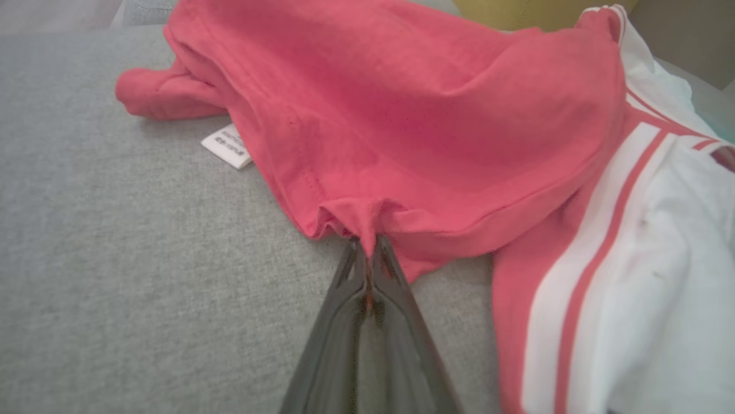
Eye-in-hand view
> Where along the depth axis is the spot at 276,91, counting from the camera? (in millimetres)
Maybe 119 millimetres.
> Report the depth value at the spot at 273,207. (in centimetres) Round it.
Roughly 11 centimetres from the viewpoint.
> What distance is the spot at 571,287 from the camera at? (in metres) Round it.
0.08 metres or so.
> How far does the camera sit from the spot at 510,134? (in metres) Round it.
I'd estimate 0.10 metres.
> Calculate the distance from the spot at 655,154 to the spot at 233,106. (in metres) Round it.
0.19 metres or so.
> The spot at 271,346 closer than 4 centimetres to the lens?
no
